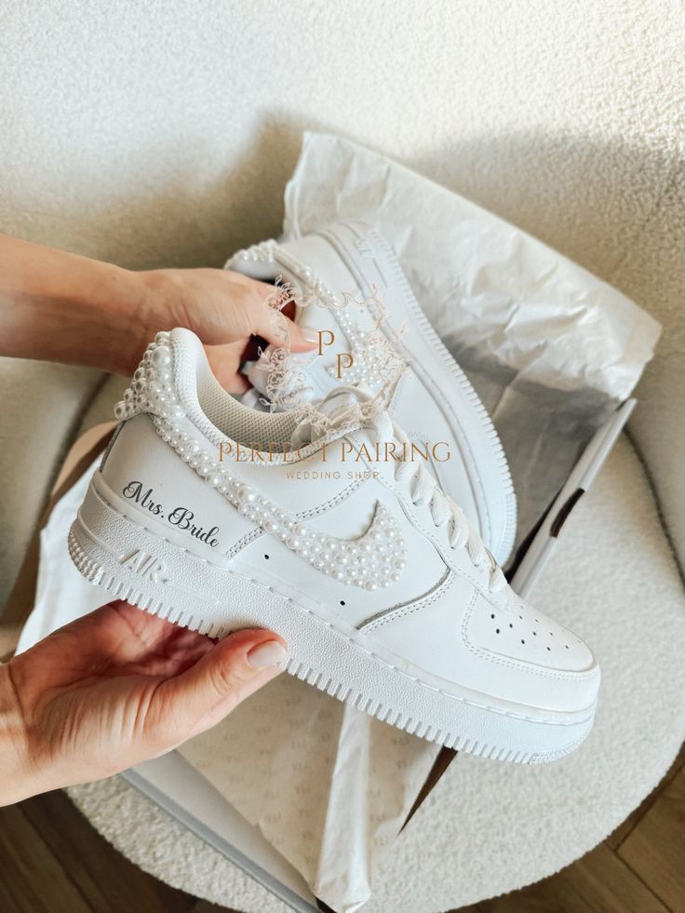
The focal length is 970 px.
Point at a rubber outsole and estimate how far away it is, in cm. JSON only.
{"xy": [317, 649], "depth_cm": 47.2}
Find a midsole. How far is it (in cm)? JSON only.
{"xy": [272, 607], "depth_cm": 46.5}
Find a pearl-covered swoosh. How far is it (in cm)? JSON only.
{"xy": [275, 520], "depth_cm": 44.9}
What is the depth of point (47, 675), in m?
0.492
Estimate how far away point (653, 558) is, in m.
0.601
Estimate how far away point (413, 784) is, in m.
0.519
